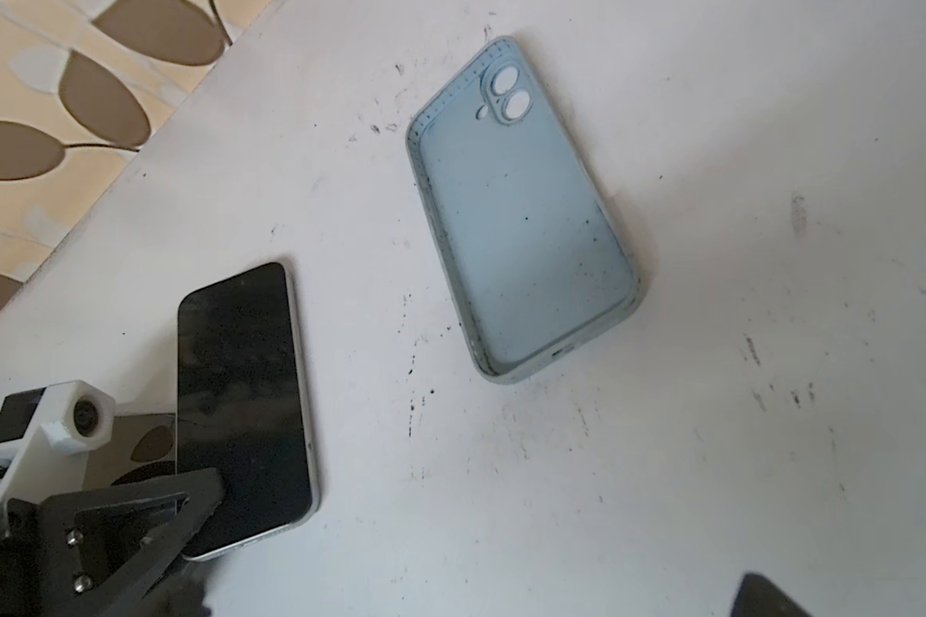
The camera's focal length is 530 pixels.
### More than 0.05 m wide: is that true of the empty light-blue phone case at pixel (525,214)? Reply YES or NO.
YES

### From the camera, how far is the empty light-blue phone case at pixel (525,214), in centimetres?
About 23.4 cm.

